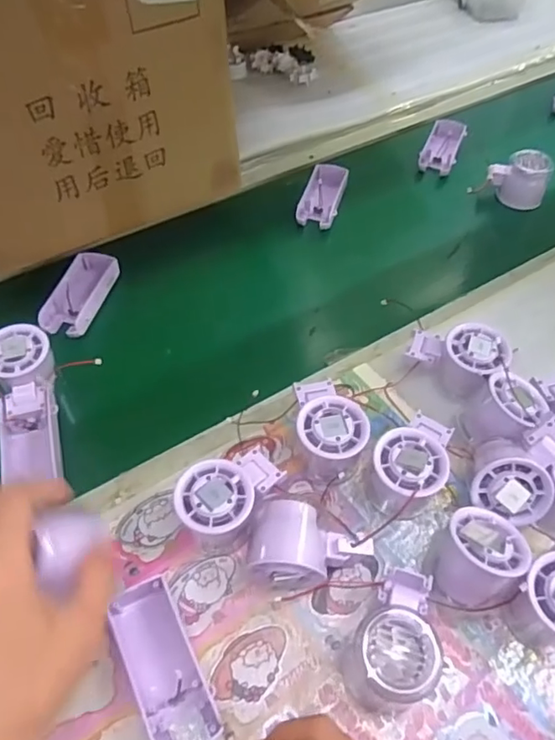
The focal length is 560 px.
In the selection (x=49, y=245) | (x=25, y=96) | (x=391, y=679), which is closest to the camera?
(x=391, y=679)

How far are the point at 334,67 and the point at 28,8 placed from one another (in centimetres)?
57.7

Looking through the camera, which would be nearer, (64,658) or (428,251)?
(64,658)

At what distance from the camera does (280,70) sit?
916 millimetres

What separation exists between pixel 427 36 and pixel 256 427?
0.919 meters

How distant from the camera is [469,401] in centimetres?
50.6

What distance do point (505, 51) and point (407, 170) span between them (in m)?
0.400

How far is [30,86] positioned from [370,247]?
490 millimetres

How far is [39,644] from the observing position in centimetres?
27.1

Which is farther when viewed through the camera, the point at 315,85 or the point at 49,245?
the point at 315,85

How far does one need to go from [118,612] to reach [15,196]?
0.409 meters

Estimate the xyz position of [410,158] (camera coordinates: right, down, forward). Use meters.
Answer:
(0.187, -0.298, 0.792)

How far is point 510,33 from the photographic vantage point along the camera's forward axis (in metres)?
1.030

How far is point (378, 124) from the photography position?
0.824 meters

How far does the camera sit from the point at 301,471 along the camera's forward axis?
48.7 cm

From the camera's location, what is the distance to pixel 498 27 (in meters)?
1.051

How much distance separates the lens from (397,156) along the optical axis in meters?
0.794

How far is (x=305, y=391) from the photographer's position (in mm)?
495

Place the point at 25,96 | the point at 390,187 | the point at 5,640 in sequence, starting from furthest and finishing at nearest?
the point at 390,187 → the point at 25,96 → the point at 5,640

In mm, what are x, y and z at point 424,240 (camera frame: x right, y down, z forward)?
(213, -188, 813)

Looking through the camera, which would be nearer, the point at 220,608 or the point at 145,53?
the point at 220,608

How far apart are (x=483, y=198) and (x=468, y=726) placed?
0.640 meters

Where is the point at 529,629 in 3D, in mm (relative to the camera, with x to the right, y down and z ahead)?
(184, 190, 411)
